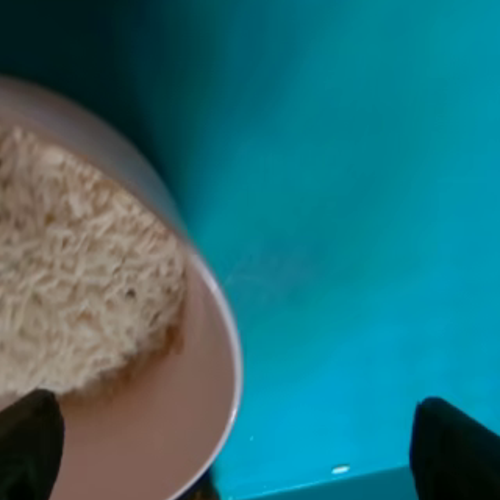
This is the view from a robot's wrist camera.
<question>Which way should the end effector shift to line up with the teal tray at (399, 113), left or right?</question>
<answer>Right.</answer>
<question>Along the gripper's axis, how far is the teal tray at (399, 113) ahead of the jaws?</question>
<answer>Approximately 54 millimeters.</answer>
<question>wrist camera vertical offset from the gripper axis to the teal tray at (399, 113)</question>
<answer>45 millimeters up.</answer>
